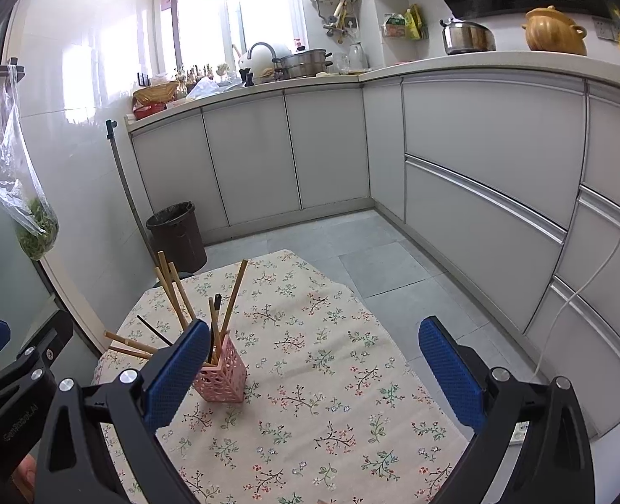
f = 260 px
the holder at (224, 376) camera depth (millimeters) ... 317
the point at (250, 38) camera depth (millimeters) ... 1389
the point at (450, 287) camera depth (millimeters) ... 864
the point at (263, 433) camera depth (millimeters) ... 305
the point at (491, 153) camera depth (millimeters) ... 523
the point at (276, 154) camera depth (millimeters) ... 1234
